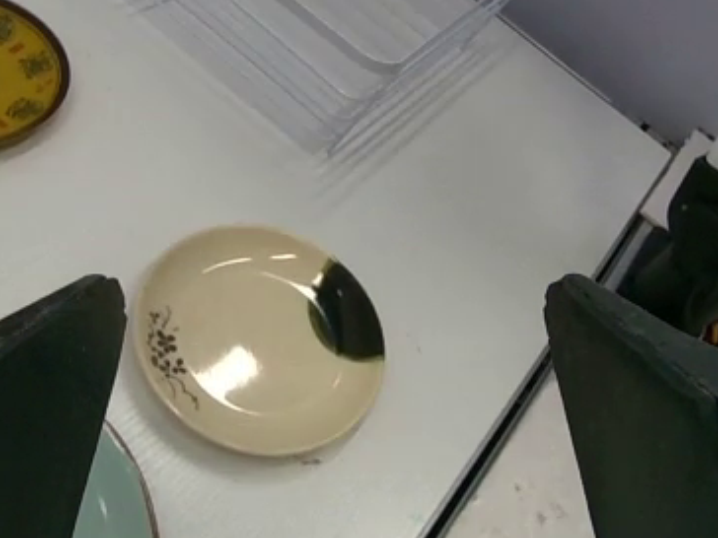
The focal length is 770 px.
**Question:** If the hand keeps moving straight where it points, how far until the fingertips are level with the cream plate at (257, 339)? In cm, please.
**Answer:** 14.4cm

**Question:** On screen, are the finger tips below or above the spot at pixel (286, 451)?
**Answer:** above

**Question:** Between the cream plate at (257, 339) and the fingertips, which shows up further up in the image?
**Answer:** the fingertips

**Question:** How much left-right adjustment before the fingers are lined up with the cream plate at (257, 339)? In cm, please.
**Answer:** 5.8cm to the left

